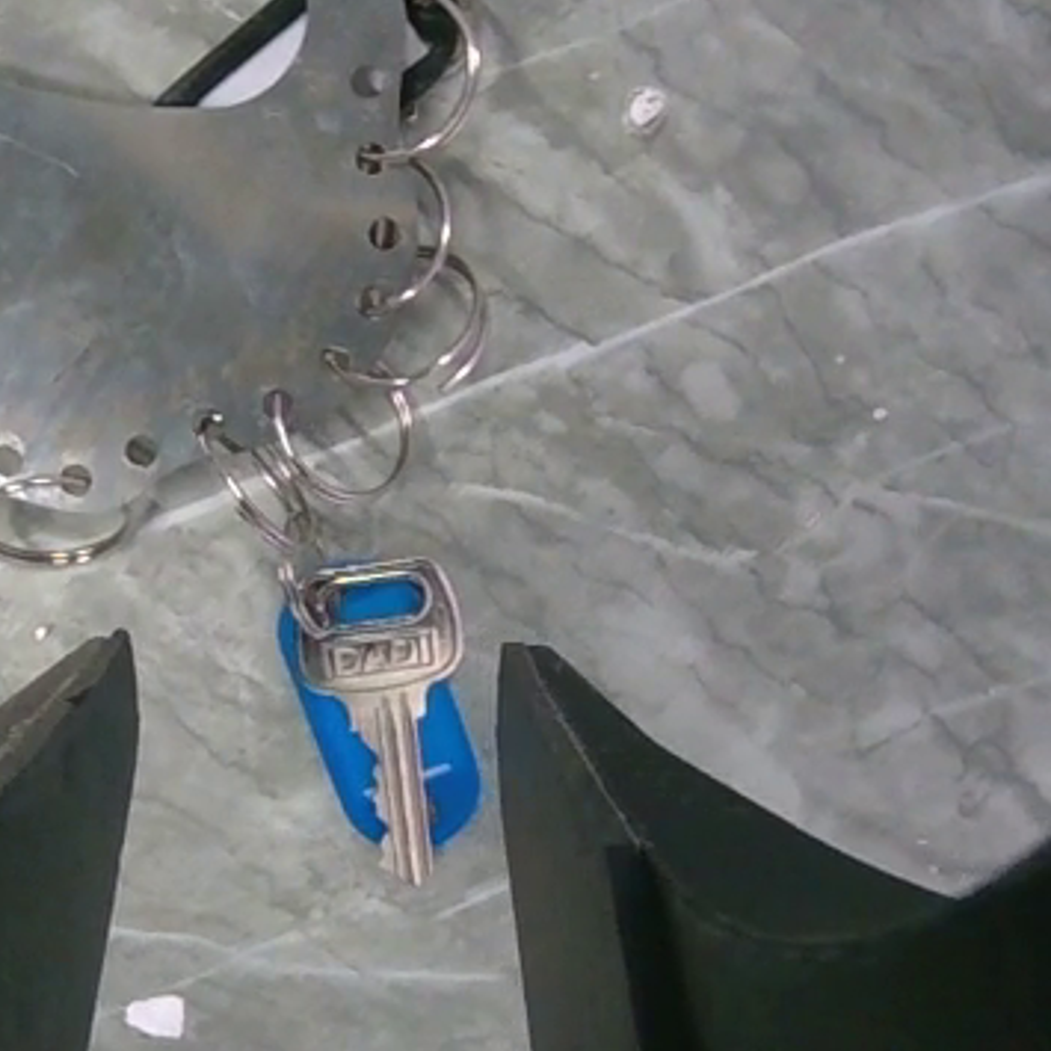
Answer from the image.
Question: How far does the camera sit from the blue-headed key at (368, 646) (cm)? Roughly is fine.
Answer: 20 cm.

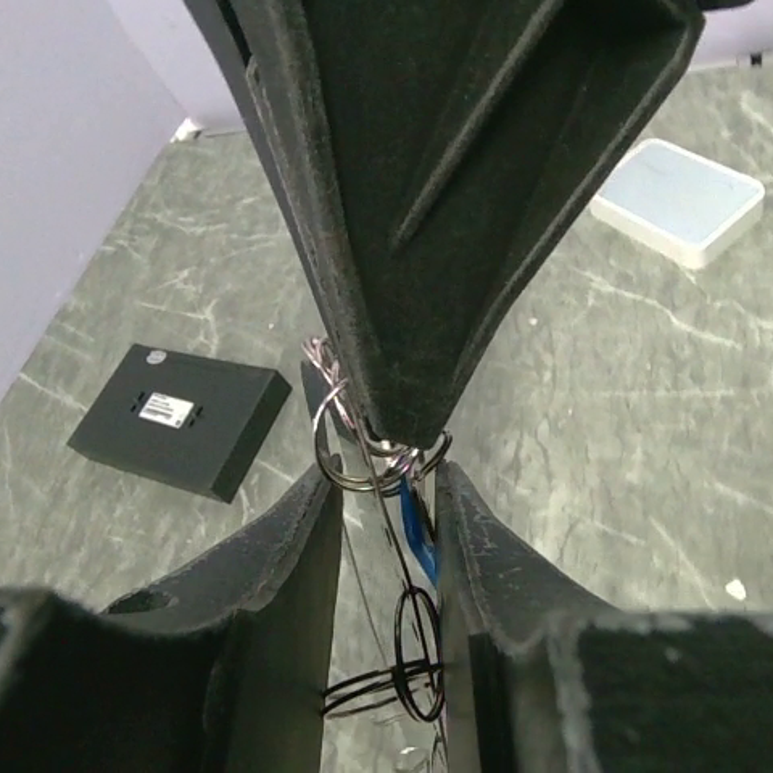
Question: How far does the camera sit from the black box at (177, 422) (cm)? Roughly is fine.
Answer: 52 cm.

